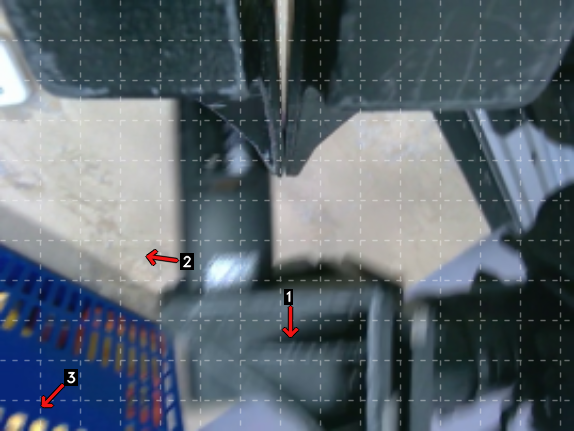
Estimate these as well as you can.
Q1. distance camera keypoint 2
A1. approx. 39.8 centimetres

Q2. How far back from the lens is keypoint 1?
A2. approx. 13.9 centimetres

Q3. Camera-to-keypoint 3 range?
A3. approx. 27.2 centimetres

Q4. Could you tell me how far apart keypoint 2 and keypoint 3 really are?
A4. approx. 16.5 centimetres

